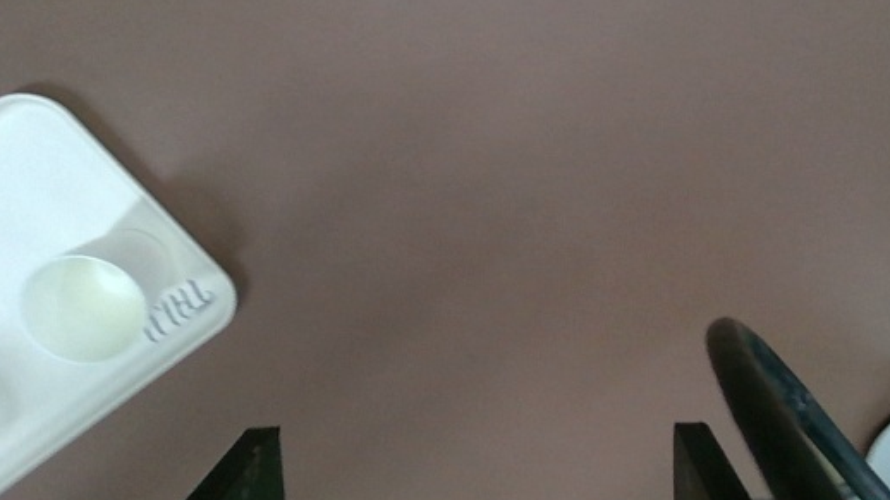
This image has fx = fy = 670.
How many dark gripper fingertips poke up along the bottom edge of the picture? Two
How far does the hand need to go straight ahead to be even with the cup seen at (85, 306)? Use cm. The approach depth from the fingertips to the cup seen at (85, 306) is about 27 centimeters.
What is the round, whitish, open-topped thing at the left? A small cup
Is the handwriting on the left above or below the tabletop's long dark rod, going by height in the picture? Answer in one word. Above
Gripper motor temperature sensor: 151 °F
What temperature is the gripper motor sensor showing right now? The gripper motor sensor is showing 151 °F.
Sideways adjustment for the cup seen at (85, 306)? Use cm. The left-right offset of the cup seen at (85, 306) with respect to the end effector is 28 centimeters left.
